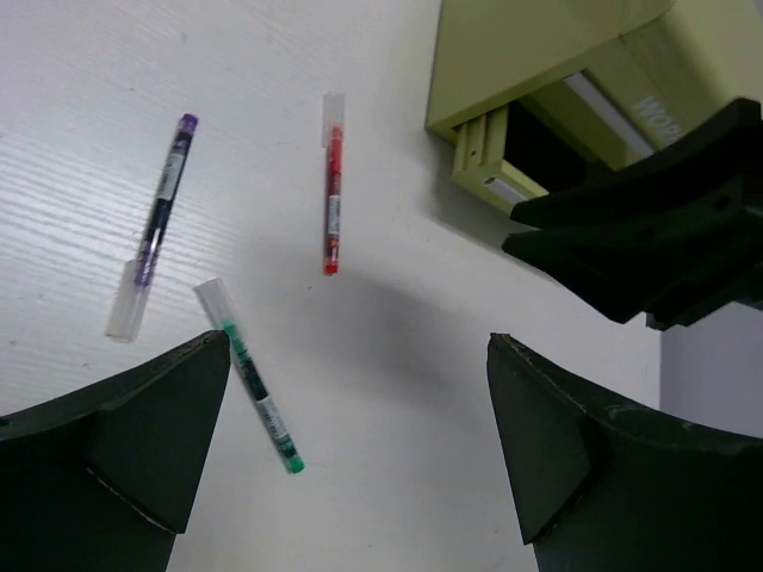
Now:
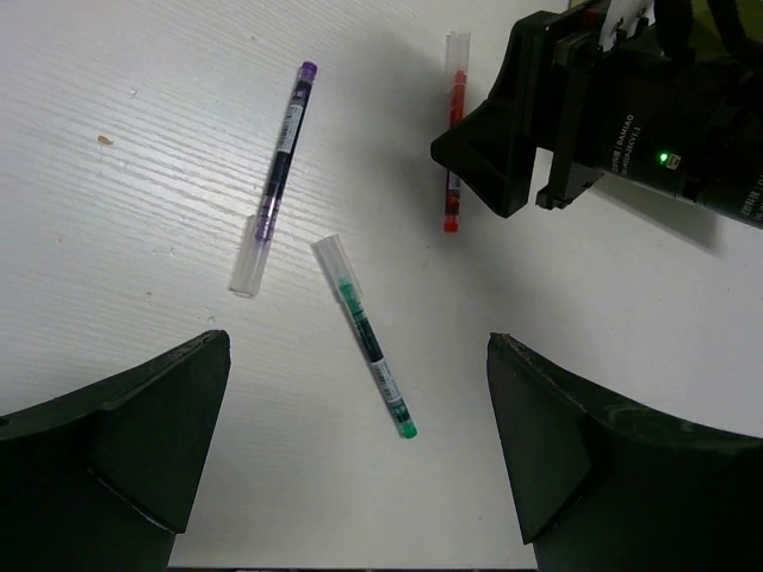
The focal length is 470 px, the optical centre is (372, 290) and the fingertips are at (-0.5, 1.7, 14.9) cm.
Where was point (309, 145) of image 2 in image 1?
[189, 192]
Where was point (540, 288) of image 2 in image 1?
[420, 323]
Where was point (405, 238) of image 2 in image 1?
[288, 280]
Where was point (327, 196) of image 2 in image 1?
[208, 240]
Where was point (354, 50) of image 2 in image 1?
[234, 104]
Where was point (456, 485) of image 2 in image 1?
[344, 516]
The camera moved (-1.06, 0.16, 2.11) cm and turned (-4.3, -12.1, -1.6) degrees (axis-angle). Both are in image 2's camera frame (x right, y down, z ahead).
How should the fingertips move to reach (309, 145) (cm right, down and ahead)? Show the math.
Same point in image 1: (189, 192)
Lens distortion: small
Without the rotation = (189, 192) rotated by (4.3, 12.1, 1.6) degrees = (297, 158)
Parallax in y = 158 − 145 = 13 px
Pixels from centre = 158 − 290 = -132 px
Depth = (focal length × move down − pixels from centre × move ahead) ÷ parallax = (470 × 0.16 − (-132) × 2.11) ÷ 13 = (75.2 − (-278.52)) ÷ 13 = 353.72 ÷ 13 = 27.2 cm
Right of the camera = (x − centre x) × depth ÷ focal length = (309 − 372) × 27.2 ÷ 470 = -3.6 cm
Down from the camera = (y − centre y) × depth ÷ focal length = (145 − 290) × 27.2 ÷ 470 = -8.4 cm
Offset = (right, down, depth) − fingertips = (-3.6, -8.4, 27.2) − (-0.5, 1.7, 14.9) = (-3.1, -10.1, 12.3) cm
Would the fingertips close on that exact spot? no
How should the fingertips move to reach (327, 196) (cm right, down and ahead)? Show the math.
Same point in image 1: (208, 240)
Lens distortion: small, but the shift is too small to rely on once the turn is undone
Estimated depth ≈ 28.6 cm
Right of the camera = (x − centre x) × depth ÷ focal length = (327 − 372) × 28.6 ÷ 470 = -2.7 cm
Down from the camera = (y − centre y) × depth ÷ focal length = (196 − 290) × 28.6 ÷ 470 = -5.7 cm
Offset = (right, down, depth) − fingertips = (-2.7, -5.7, 28.6) − (-0.5, 1.7, 14.9) = (-2.2, -7.4, 13.7) cm
Would the fingertips close on that exact spot? no
